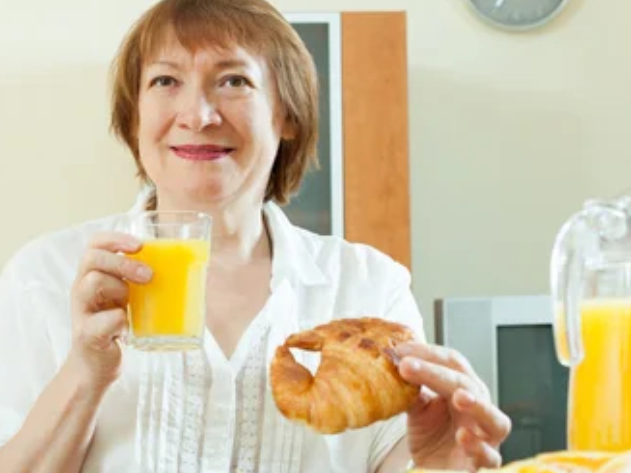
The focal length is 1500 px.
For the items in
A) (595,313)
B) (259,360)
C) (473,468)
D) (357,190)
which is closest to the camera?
(595,313)

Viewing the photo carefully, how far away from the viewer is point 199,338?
1.57 meters

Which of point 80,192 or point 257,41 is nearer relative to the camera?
point 257,41

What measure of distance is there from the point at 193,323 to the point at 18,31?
7.95 feet

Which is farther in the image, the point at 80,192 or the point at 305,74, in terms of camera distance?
the point at 80,192

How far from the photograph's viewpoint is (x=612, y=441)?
1159 millimetres

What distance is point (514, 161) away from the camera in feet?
12.9

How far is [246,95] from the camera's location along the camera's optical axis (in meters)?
2.21

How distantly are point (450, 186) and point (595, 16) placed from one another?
1.94 ft

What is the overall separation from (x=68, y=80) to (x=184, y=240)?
235 centimetres

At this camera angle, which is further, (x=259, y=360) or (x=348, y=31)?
(x=348, y=31)

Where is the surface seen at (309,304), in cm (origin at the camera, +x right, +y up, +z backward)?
(-1, -10, -221)

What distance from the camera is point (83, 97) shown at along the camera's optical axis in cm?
382

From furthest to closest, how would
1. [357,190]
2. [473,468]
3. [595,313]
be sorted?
[357,190], [473,468], [595,313]

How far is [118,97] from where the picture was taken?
2363mm

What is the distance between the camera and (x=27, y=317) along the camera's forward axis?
2086 millimetres

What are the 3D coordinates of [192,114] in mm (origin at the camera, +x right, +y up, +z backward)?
(-176, 173, -2138)

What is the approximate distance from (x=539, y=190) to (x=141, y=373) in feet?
6.88

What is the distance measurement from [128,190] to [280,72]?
1.61m

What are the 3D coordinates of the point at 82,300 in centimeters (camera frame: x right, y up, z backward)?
(-26, -7, -164)

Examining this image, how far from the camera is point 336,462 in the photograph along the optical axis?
2.03 metres

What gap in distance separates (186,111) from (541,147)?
195cm

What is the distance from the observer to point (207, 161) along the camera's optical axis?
7.08 feet
